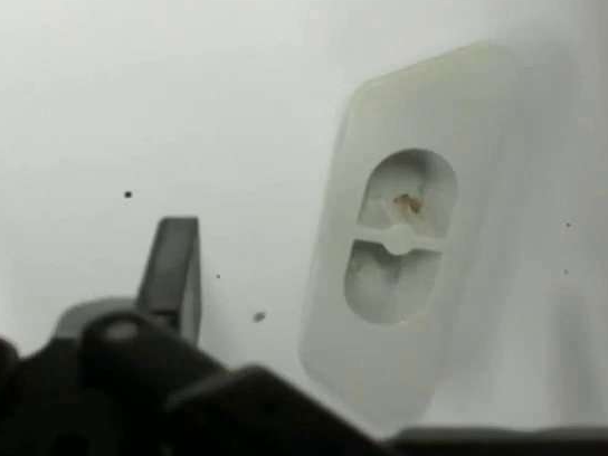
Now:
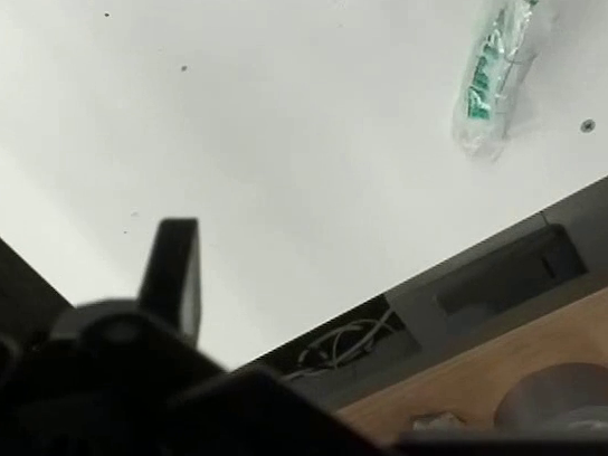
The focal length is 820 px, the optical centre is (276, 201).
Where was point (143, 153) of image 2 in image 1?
hidden
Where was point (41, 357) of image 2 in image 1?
on the gripper
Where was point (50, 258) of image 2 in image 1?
out of view
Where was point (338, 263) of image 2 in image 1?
out of view
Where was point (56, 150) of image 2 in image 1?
out of view
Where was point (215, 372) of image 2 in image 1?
on the gripper
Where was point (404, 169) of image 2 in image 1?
out of view
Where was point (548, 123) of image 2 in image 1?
out of view
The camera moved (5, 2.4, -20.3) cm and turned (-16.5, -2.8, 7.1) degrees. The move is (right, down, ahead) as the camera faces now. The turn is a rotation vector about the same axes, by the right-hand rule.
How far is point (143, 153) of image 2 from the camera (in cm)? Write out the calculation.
Match in image 1: hidden, so can't triangulate
Estimated depth ~ 43.1 cm
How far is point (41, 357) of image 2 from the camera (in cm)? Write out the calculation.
Match in image 1: it moves with the camera, so can't triangulate
Estimated depth ~ 11.6 cm
